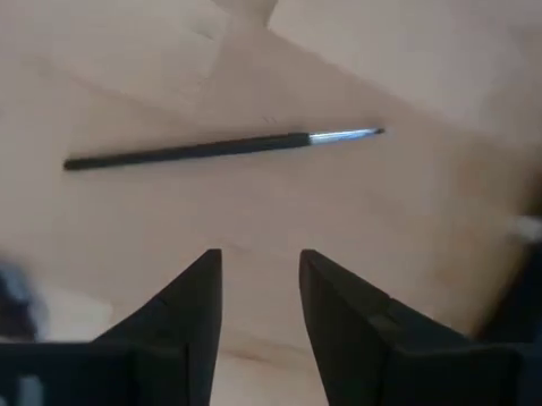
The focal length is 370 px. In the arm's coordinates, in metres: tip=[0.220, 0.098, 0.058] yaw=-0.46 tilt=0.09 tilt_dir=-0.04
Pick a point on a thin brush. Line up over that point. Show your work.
Thin brush: pixel (223, 147)
Spot straight below the gripper: (244, 198)
Offset right in the image ≈ -0.010 m
Offset up in the image ≈ 0.024 m
Image right, in the arm's axes = (cos(yaw), sin(yaw)) = (cos(-0.46), sin(-0.46)) = (0.896, -0.444)
Image up, in the arm's axes = (-sin(yaw), cos(yaw)) = (0.444, 0.896)
Move = offset right · image right + offset up · image up = -0.010 · (0.896, -0.444) + 0.024 · (0.444, 0.896) = (0.002, 0.026) m
New position = tip + move = (0.220, 0.098) + (0.002, 0.026) = (0.222, 0.124) m
Length of the move = √(0.002² + 0.026²) = 0.026 m
Lined up before the move (within 0.02 m)? 0.026 ≥ 0.02, so no
